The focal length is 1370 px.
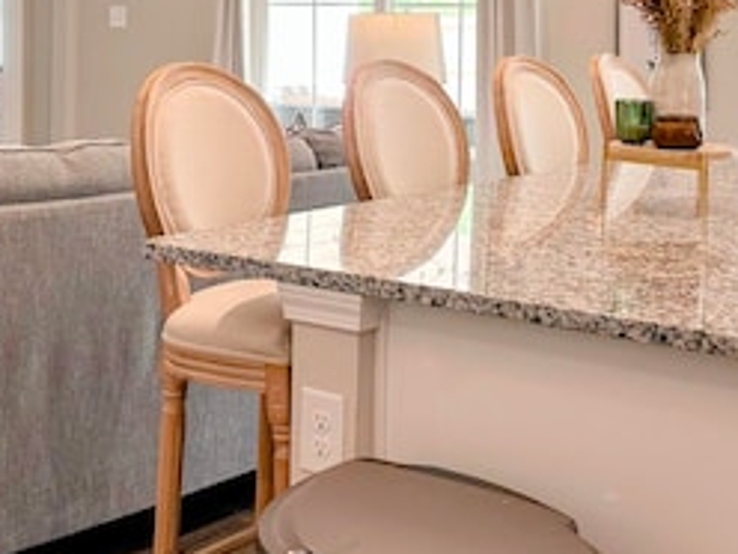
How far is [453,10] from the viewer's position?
649cm

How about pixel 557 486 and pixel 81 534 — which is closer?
pixel 557 486

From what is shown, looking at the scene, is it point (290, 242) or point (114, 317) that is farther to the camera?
point (114, 317)

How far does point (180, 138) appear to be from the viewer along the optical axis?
8.00ft

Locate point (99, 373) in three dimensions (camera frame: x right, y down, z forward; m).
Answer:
(-0.60, 0.21, 3.09)

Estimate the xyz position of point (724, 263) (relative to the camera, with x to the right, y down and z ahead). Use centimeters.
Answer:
(52, -2, 199)

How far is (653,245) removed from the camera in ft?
7.01

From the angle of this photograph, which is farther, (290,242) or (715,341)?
(290,242)

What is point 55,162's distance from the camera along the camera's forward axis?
3.00 meters

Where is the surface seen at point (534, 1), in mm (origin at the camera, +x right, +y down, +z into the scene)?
(739, -1232, 6049)

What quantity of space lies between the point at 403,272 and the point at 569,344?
0.27 metres

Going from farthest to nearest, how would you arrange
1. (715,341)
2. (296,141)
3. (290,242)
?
(296,141) → (290,242) → (715,341)

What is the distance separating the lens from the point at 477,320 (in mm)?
1818

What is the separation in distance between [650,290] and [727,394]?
22 cm

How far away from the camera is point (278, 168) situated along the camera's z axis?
2644 mm

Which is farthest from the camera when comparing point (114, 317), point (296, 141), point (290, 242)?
point (296, 141)

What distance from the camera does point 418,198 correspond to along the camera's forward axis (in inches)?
105

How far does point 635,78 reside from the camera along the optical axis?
402cm

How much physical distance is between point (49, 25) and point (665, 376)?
271 inches

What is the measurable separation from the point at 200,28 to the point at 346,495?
5914mm

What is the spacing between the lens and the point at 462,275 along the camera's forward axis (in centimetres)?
185

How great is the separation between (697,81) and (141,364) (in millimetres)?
1402

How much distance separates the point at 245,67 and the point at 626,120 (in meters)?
4.46
